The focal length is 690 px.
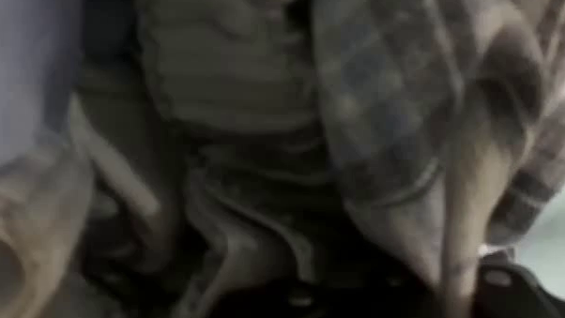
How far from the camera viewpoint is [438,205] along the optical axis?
11.7 centimetres

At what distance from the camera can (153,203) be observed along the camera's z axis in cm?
14.9

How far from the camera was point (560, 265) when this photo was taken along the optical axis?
0.240 metres

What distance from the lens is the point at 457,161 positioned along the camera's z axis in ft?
0.385

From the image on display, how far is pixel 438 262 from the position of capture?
0.388 feet

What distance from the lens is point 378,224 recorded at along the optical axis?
0.121m

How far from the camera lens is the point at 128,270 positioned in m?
0.154

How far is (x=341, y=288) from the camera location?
127 millimetres

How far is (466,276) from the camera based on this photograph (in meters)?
0.118
